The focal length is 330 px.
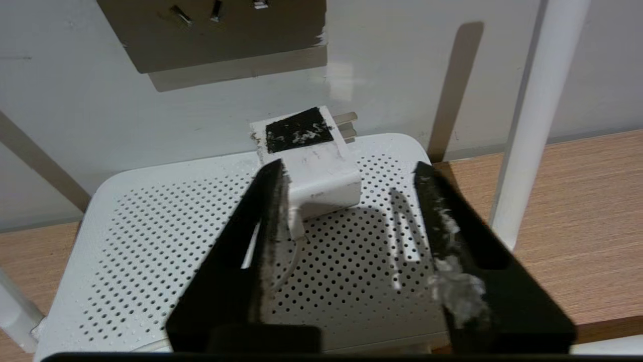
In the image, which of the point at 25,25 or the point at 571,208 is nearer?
the point at 25,25

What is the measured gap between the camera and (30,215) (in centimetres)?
22.3

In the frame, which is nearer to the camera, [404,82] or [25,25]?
[25,25]

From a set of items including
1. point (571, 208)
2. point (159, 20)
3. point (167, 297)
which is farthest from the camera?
point (571, 208)

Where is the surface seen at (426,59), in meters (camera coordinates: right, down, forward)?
(0.057, -0.067, 0.175)

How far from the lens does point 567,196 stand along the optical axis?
0.209 metres

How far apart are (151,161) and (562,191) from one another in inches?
10.18

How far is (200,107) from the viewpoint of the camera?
0.176 meters

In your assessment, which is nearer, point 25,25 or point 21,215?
point 25,25

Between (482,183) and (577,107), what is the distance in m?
0.082

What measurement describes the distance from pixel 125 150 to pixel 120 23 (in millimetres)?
84

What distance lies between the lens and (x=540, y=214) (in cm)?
20.5

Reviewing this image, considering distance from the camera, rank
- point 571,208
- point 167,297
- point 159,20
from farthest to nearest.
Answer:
point 571,208
point 167,297
point 159,20

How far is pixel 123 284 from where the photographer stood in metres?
0.173

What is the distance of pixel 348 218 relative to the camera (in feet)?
0.591

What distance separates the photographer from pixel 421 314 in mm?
148

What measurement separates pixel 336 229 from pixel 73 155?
6.23 inches

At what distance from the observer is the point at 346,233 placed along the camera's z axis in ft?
0.575

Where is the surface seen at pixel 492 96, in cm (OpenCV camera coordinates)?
(10.7, -5.4, 20.3)

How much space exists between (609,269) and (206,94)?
23.5 cm

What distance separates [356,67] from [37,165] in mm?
191

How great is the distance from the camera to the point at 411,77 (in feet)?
0.598

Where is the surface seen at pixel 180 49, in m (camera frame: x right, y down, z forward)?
(-0.060, -0.059, 0.144)
